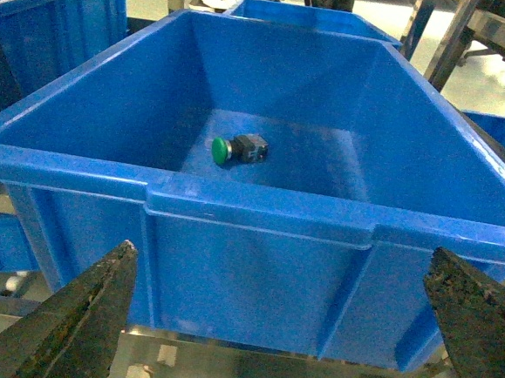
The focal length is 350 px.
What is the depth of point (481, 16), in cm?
86.4
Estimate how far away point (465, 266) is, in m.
0.087
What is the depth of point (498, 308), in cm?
7.4
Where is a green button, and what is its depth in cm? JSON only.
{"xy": [236, 148], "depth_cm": 51.0}
